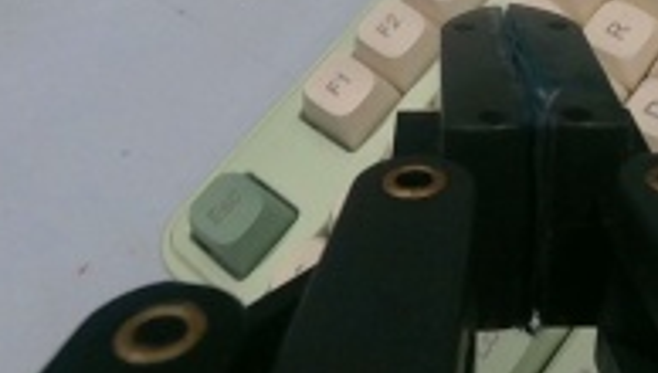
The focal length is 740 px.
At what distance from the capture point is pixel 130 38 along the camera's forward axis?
278 mm

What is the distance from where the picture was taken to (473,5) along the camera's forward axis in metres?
0.177

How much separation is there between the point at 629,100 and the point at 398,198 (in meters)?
0.093

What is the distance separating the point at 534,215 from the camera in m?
0.087

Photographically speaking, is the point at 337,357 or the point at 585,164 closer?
the point at 337,357

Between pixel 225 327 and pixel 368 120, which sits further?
pixel 368 120

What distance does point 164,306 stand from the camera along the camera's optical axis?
0.070 m

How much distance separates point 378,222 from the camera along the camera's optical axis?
2.92 inches

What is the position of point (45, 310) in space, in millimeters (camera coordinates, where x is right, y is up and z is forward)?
(-78, -34, 230)

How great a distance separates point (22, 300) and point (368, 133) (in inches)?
4.84

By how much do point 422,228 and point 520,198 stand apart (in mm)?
20

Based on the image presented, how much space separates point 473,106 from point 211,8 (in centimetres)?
19.7

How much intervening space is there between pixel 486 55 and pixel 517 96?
12 millimetres

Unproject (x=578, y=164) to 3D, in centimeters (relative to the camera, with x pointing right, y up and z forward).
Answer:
(2.9, 0.2, 8.2)

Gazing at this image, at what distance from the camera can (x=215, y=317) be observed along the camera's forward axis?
0.068m

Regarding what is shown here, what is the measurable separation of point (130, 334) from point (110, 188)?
0.184 metres

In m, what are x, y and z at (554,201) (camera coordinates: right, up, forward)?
(0.026, -0.002, 0.084)

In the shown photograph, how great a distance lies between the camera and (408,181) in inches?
3.22

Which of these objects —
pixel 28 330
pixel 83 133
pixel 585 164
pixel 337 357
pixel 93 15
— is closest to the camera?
pixel 337 357

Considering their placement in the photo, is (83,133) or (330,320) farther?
(83,133)

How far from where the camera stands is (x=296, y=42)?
24.3cm

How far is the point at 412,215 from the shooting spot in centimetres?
7.5

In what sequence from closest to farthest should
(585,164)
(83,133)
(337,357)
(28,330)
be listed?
1. (337,357)
2. (585,164)
3. (28,330)
4. (83,133)
